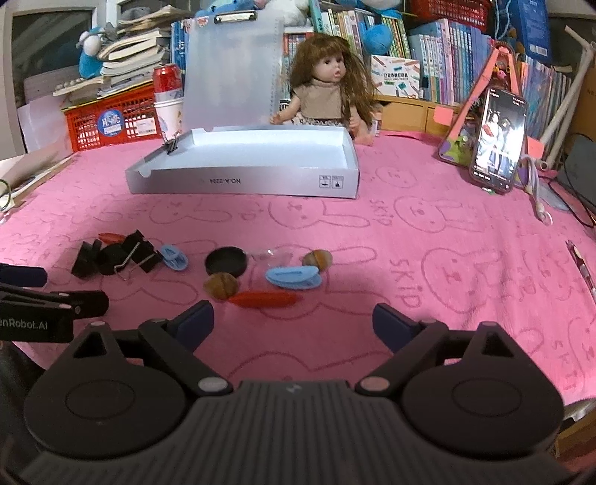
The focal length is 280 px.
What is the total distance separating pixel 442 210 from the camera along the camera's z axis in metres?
0.29

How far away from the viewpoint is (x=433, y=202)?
30.8 centimetres

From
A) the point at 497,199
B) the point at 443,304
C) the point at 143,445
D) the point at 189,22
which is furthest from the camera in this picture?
the point at 189,22

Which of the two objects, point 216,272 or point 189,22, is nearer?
point 216,272

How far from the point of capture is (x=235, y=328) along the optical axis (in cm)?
16.7

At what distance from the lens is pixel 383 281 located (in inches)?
7.93

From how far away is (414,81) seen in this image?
0.52 m

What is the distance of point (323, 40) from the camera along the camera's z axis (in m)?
0.43

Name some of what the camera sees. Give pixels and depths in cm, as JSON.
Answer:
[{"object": "small binder clip", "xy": [171, 146], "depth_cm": 41.6}, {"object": "stand", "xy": [460, 148], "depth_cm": 41.1}, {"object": "brown nut", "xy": [316, 258], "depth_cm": 20.4}]

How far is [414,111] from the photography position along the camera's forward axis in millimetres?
549

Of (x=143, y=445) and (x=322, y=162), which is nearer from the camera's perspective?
(x=143, y=445)

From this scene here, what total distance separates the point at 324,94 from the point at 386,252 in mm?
397

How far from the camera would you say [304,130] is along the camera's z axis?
0.47 metres

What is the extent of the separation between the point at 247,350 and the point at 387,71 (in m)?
0.62

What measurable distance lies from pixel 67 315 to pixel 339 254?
8.03 inches

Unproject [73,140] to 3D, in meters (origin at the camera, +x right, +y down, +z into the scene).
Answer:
(-0.680, -0.297, 0.609)

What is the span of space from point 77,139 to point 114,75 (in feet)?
0.85

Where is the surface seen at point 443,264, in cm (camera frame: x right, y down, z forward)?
(12.8, 2.3, 21.4)
